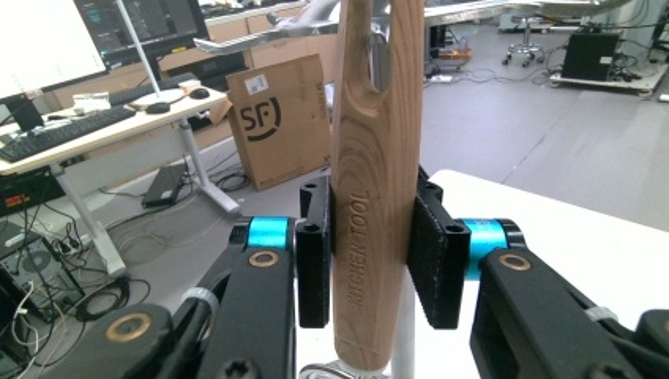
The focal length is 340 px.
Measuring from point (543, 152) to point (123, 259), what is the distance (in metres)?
2.35

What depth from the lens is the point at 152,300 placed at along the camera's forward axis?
1.37 metres

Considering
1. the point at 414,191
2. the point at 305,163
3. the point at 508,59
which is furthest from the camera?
the point at 508,59

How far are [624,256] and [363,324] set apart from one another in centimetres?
57.4

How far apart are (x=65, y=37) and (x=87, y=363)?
1663 millimetres

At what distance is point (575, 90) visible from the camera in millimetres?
2743

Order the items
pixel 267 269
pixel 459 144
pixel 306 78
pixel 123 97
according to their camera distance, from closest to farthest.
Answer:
1. pixel 267 269
2. pixel 123 97
3. pixel 306 78
4. pixel 459 144

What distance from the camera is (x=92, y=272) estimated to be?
1538 mm

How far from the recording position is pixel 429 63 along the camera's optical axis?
3449 mm

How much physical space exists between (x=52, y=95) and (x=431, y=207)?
6.633 feet

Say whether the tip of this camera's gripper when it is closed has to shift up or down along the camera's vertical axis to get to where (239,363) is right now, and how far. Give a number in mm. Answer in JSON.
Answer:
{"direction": "down", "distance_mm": 17}

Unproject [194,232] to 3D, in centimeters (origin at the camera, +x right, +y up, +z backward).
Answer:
(-70.0, -21.7, -171.1)

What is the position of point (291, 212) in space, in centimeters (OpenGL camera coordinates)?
(-22.7, -11.9, -179.1)

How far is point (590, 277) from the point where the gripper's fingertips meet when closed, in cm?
52.0

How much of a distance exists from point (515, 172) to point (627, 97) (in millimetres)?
1480

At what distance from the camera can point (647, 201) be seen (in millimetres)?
1571

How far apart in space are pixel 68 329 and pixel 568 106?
3.21m

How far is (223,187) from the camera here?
207.8 centimetres

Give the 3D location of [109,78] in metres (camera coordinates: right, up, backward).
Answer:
(-1.223, 0.605, -1.846)

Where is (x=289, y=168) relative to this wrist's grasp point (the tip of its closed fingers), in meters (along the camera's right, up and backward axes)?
(-0.276, 0.133, -1.914)

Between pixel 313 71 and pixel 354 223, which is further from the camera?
pixel 313 71

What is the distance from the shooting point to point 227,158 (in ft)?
7.83

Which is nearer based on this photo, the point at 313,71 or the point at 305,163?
the point at 313,71

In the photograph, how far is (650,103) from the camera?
2.41 meters

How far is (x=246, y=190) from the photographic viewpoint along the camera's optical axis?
2.01m

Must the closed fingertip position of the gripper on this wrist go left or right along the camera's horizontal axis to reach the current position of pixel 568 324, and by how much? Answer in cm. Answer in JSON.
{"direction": "right", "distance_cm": 2.8}

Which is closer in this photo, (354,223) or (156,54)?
(354,223)
